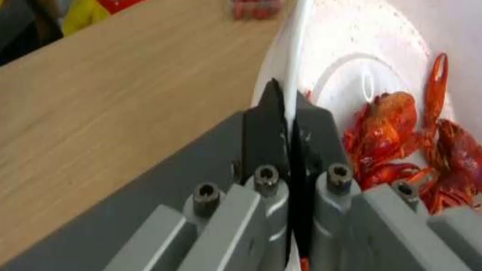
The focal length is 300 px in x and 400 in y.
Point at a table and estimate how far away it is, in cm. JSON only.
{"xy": [113, 66], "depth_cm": 51.8}
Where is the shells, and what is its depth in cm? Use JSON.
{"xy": [418, 148], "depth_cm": 22.2}
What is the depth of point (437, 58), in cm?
24.5
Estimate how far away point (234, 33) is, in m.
0.575
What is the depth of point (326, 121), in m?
0.123
